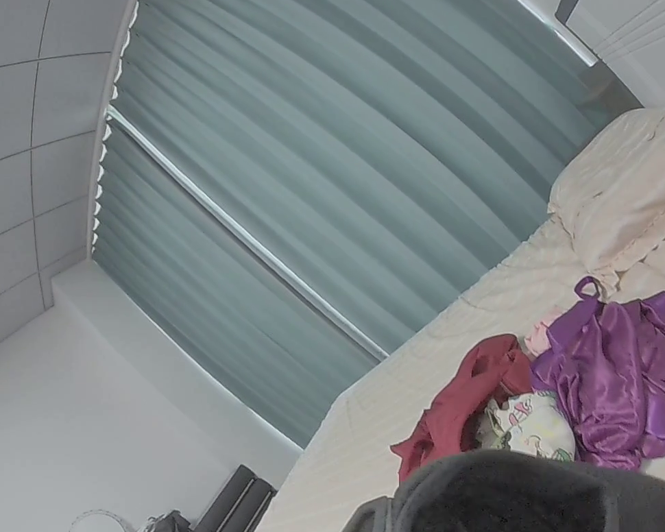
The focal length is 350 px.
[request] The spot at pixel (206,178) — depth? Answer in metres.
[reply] 2.167 metres
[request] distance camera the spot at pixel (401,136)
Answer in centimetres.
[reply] 155.4 centimetres
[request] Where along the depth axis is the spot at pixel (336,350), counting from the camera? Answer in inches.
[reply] 90.0 inches
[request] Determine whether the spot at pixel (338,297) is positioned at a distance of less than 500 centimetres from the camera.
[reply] Yes
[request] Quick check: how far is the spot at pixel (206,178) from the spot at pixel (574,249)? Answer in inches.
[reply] 80.6 inches
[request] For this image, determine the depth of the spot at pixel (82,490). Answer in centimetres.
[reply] 219.2 centimetres
